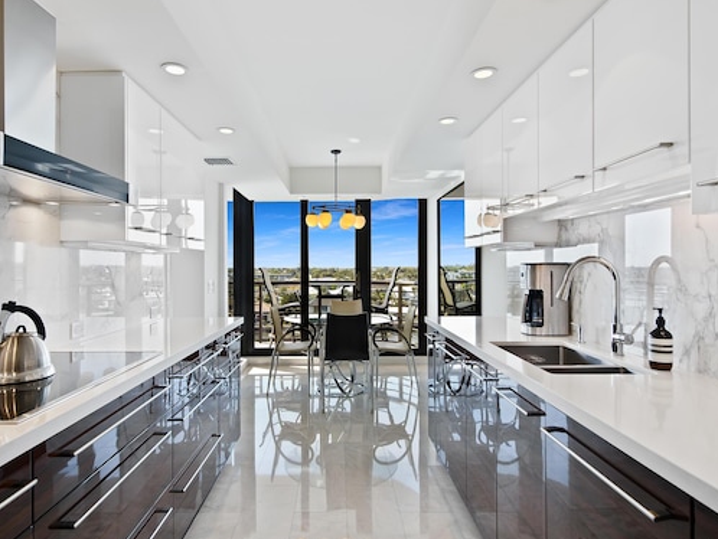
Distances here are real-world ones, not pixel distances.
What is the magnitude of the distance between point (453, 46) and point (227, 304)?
4202 mm

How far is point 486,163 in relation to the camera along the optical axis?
3.24 metres

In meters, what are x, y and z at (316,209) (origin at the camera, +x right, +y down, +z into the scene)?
(-0.59, -0.82, 6.82)

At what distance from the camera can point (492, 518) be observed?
2.08 metres

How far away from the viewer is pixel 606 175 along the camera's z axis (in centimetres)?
178

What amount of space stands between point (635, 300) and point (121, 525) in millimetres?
2191

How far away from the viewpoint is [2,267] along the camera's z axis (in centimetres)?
202

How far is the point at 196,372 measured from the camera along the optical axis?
2.40 metres

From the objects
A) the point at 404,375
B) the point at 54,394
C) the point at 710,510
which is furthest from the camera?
the point at 404,375

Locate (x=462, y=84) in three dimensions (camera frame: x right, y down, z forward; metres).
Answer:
(0.53, -0.96, 2.64)

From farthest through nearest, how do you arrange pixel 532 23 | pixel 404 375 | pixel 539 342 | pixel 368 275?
1. pixel 368 275
2. pixel 404 375
3. pixel 539 342
4. pixel 532 23

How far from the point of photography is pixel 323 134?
4793mm

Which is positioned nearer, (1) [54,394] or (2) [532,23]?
(1) [54,394]

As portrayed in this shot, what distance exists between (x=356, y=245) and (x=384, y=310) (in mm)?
976

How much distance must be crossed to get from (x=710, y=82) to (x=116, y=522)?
205 cm

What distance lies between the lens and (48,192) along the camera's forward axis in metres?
1.96

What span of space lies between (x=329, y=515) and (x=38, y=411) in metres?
1.75

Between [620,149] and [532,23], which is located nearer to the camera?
[620,149]

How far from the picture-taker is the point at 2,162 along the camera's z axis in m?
1.34

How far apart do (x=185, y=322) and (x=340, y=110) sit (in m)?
2.11

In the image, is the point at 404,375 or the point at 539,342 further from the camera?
the point at 404,375

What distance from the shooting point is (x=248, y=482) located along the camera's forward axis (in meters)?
2.93

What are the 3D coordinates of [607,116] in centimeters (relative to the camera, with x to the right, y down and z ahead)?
(85, -52, 176)
